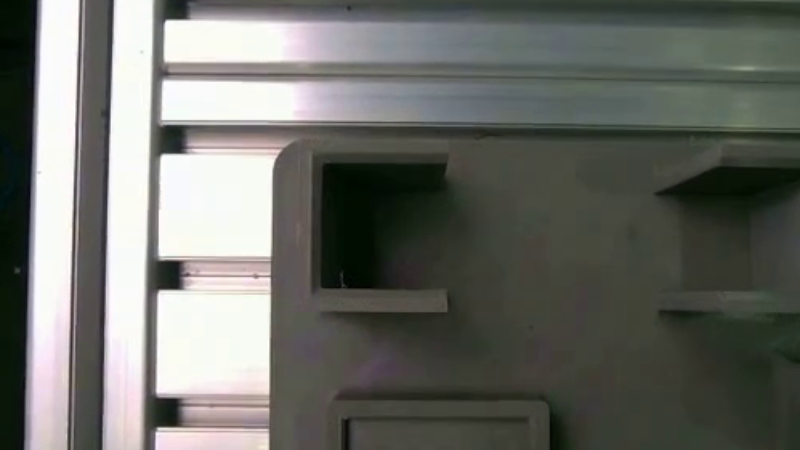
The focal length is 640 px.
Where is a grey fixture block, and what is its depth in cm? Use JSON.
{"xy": [768, 213], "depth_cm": 16.9}
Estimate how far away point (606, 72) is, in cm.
19.0
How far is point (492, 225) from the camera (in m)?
0.180
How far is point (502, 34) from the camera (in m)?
0.190
